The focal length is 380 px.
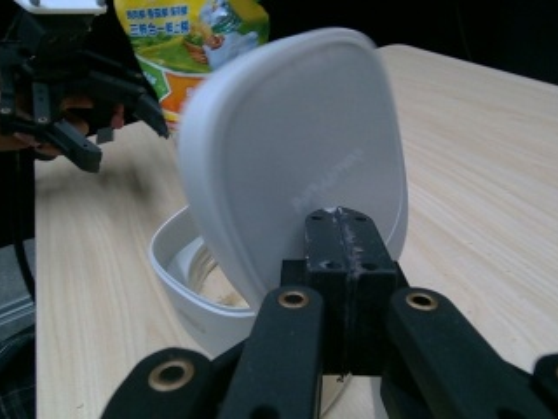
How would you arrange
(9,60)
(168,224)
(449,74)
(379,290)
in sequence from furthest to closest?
(449,74) → (9,60) → (168,224) → (379,290)

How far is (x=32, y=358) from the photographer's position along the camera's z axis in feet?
1.10

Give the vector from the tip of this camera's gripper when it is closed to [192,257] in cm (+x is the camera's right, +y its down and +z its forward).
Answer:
(-5.4, 1.6, 6.6)

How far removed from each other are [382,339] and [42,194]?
1.436 ft

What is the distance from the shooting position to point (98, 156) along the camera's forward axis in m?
0.29

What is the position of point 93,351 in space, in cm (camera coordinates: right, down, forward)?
(-11.8, 9.1, 24.7)

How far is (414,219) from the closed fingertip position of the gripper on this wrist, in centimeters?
21.2

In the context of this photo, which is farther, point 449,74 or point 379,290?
point 449,74

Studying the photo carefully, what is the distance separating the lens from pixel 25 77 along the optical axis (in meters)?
0.31

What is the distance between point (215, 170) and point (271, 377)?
46 millimetres

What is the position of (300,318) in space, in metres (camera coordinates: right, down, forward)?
(0.004, 0.019, 0.065)

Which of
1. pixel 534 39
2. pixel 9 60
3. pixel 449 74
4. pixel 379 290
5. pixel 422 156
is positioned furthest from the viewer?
pixel 534 39

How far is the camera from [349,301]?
7.7cm

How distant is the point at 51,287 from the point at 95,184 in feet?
0.49

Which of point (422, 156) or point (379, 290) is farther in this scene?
point (422, 156)

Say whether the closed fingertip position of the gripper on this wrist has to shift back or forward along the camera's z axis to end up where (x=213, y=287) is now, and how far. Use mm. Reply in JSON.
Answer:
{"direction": "forward", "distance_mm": 163}

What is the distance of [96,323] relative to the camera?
26.5cm

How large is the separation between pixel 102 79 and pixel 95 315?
0.690ft

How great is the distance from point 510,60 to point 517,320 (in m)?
1.31

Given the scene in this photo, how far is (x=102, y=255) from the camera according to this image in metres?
0.32

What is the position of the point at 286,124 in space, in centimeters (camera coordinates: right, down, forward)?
(0.2, -2.2, 9.9)

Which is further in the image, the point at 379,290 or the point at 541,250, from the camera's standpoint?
the point at 541,250

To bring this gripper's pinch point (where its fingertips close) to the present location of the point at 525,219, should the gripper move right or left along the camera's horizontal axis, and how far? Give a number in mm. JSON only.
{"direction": "right", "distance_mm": 177}

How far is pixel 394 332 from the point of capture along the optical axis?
6.6 centimetres

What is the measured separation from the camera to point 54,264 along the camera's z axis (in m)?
0.32

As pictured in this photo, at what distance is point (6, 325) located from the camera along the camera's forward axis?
1150 mm
